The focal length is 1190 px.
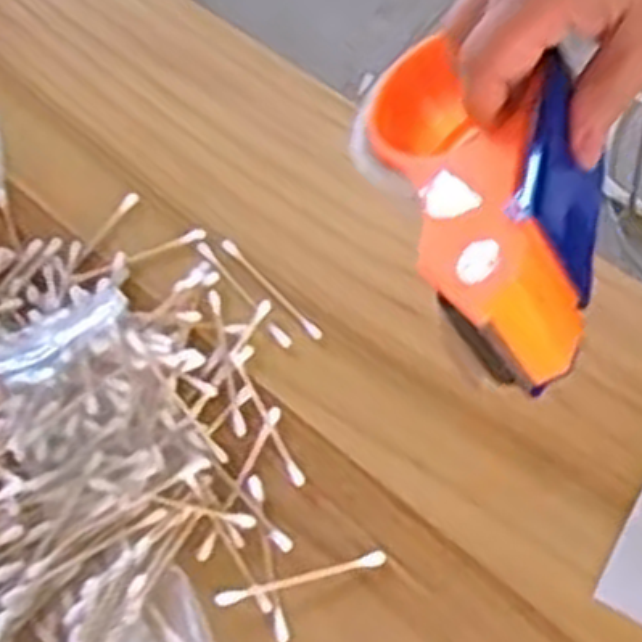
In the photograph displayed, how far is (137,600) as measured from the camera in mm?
499

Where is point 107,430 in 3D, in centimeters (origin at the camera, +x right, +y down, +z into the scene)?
(-9.3, 4.7, 55.2)

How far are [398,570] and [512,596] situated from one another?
5.0cm

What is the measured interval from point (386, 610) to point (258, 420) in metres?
0.103

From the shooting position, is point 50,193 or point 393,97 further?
point 50,193

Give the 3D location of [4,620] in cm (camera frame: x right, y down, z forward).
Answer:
(-12.5, 11.9, 51.7)

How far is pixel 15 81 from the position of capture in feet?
2.193

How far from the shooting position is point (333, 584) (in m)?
0.524

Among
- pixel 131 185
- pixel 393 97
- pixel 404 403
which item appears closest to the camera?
pixel 393 97

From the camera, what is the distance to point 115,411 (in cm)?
55.4

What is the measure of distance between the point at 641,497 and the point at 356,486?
0.412ft

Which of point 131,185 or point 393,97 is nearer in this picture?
point 393,97

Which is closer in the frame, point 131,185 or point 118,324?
point 118,324

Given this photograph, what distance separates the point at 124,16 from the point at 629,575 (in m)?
0.422

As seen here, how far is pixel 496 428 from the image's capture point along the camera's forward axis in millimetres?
549

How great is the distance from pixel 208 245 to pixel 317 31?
0.729 metres

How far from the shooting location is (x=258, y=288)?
1.936ft

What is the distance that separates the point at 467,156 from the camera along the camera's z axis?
444mm

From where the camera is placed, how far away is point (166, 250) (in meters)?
0.603

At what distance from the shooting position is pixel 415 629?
0.514 meters

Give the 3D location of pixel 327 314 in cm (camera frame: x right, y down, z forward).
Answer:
(0.4, -0.4, 58.2)

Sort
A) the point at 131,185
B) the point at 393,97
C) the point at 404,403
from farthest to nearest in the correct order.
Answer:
the point at 131,185, the point at 404,403, the point at 393,97

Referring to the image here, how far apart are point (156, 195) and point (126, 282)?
2.05 inches
